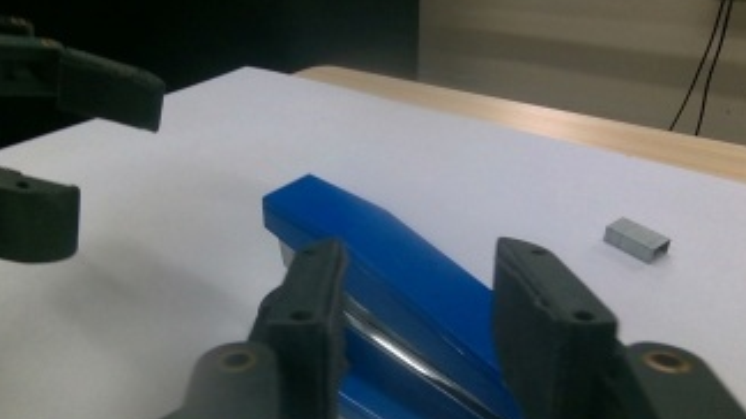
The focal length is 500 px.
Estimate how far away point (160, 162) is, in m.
0.348
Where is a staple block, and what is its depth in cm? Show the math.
Location: (632, 238)
Opposite edges: (608, 226), (661, 253)
Span in pixels = √((661 - 608)² + (253 - 226)²) = 59 px
True span ≈ 2.4 cm
Depth = focal length × true span / span in pixels = 500 × 2.4 / 59 = 20.3 cm
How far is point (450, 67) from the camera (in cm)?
157.9
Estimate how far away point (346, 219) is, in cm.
16.0
